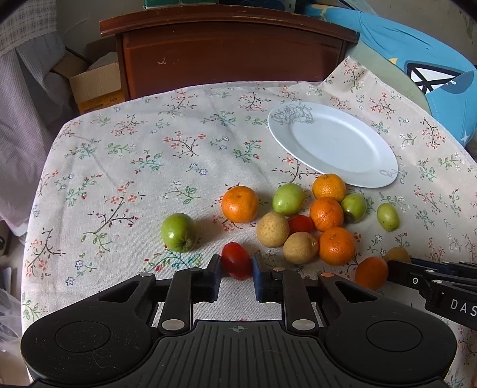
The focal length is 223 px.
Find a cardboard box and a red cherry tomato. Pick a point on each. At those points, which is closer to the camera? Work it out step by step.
Cardboard box: pixel (95, 87), depth ≈ 36.2 cm
Red cherry tomato: pixel (236, 260), depth ≈ 15.4 cm
Depths: 15.4 < 36.2
Closer to the camera: red cherry tomato
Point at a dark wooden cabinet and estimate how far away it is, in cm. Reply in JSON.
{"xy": [226, 50], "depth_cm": 31.4}
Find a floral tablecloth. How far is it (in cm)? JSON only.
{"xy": [133, 167], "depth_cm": 23.1}
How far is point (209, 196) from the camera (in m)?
0.21
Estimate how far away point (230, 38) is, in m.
0.30
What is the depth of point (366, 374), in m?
0.04
